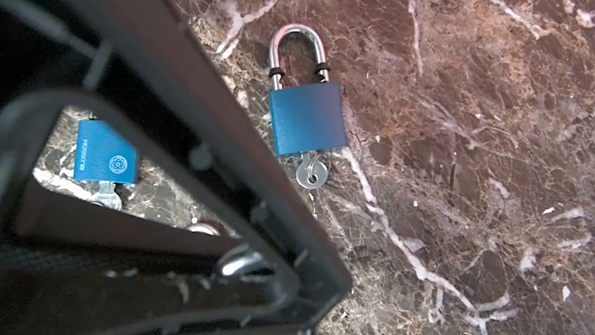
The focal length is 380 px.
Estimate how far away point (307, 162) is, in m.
0.235
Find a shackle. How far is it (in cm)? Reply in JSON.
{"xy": [303, 30], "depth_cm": 24.6}
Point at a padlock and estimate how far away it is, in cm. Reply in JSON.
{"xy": [307, 107], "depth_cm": 23.1}
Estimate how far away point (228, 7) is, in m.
0.253
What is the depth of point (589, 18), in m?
0.263
